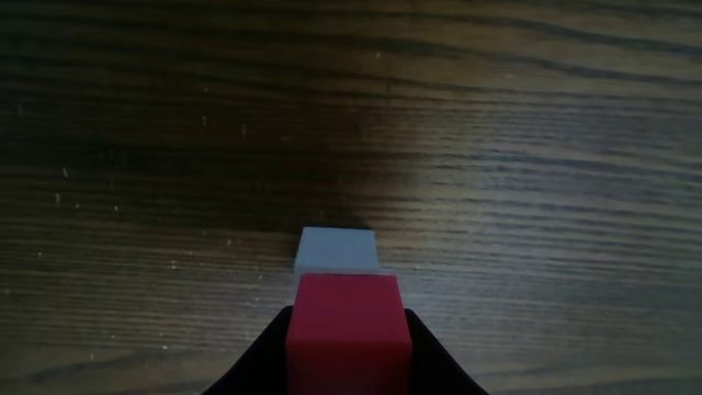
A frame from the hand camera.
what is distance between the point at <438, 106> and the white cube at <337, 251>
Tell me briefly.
Just about 5.7 centimetres.
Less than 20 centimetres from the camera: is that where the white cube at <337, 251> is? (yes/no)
yes
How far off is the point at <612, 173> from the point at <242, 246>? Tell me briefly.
The distance is about 13.5 centimetres.
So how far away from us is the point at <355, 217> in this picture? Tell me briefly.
About 12.9 centimetres.
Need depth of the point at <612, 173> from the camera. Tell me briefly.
Its depth is about 12.3 centimetres.
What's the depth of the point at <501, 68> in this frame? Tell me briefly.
Somewhere near 11.2 centimetres.
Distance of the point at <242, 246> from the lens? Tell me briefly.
I'd estimate 13.3 centimetres.
